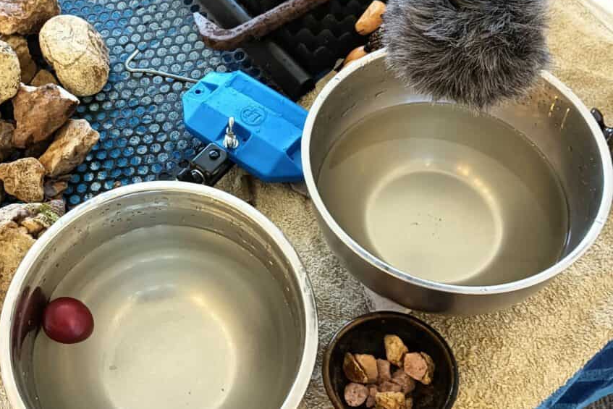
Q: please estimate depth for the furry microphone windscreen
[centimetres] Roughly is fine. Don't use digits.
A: Seventy-four centimetres
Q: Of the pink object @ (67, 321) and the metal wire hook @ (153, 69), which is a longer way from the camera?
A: The metal wire hook
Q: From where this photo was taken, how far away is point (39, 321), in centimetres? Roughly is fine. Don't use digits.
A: Eighty-five centimetres
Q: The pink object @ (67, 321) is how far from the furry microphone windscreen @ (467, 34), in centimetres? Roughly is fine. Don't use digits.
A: Forty-one centimetres
